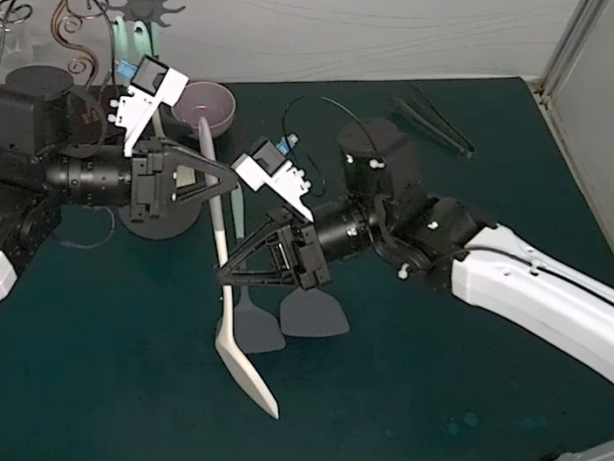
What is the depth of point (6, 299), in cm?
51.5
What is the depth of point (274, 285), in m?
0.64
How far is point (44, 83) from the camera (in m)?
0.55
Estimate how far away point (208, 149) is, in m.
0.61
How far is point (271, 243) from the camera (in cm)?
61.9
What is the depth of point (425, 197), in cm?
63.4
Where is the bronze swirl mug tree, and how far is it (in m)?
(81, 26), 1.017 m
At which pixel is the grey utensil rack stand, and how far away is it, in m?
(146, 6), 0.766 m
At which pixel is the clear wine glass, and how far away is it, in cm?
(10, 39), 100.2 cm
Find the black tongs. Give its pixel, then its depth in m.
(452, 137), 1.159 m
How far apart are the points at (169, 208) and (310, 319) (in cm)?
40.7
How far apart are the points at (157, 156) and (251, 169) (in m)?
0.10
